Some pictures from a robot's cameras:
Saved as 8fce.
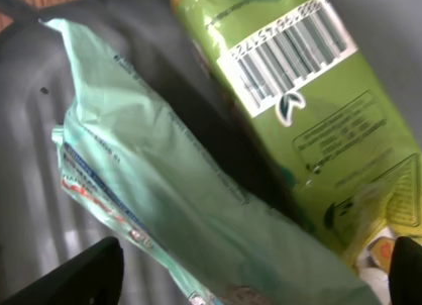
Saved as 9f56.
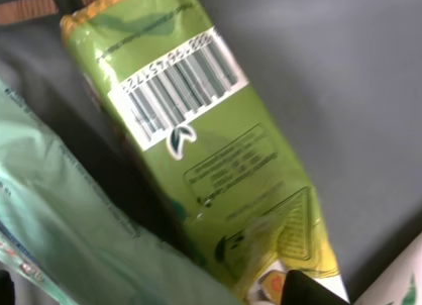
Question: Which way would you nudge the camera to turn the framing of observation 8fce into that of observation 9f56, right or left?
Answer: right

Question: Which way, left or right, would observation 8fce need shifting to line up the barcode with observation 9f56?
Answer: left

